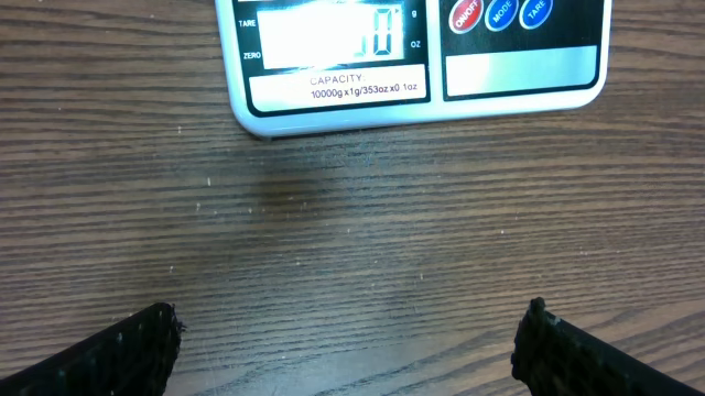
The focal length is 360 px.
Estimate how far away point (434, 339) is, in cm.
16.3
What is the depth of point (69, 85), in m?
0.132
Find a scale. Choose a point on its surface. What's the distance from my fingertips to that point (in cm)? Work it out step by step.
Where the fingertips would meet: pixel (350, 325), depth ~ 9.5 cm
Scale: pixel (364, 64), depth ~ 13.1 cm
Ahead = object depth - fingertip depth = 13.1 - 9.5 = 3.6 cm
Right of the fingertips ~ 0.5 cm
Down from the fingertips ~ -8.3 cm
Total distance = sqrt(ahead**2 + right**2 + down**2) = sqrt(3.6**2 + 0.5**2 + (-8.3)**2) = 9.1 cm
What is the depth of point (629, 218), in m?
0.173
